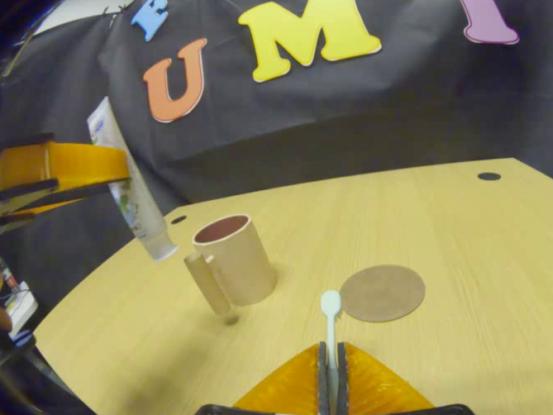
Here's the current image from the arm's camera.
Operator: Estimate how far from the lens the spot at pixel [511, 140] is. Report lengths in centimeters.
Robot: Its depth is about 44.7 cm.
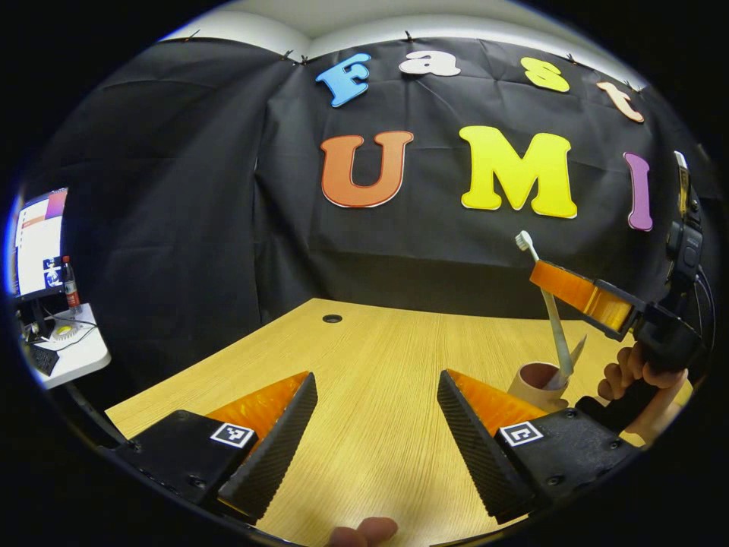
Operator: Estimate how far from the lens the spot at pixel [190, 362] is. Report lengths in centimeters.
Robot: Its depth is about 58.3 cm.
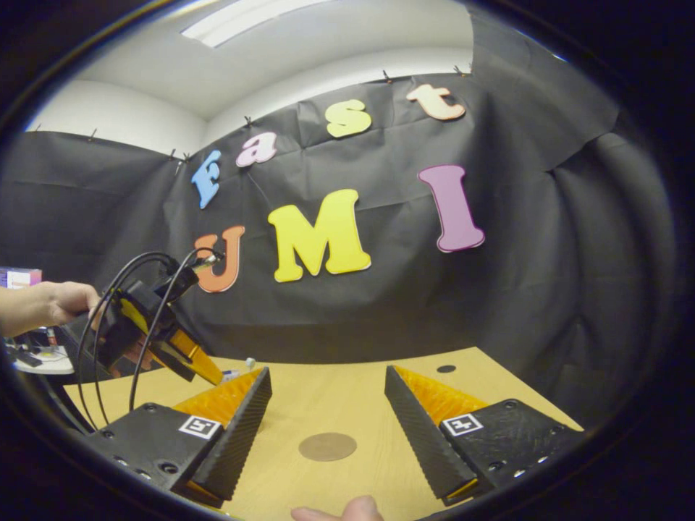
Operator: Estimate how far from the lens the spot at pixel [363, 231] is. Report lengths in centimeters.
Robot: Its depth is about 75.5 cm.
